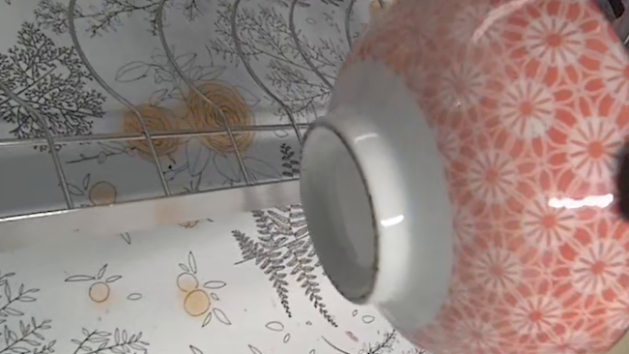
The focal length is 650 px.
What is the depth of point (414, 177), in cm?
15.3
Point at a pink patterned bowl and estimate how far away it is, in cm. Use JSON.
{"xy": [469, 226], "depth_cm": 14.7}
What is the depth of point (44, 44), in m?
0.299
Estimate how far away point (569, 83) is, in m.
0.143
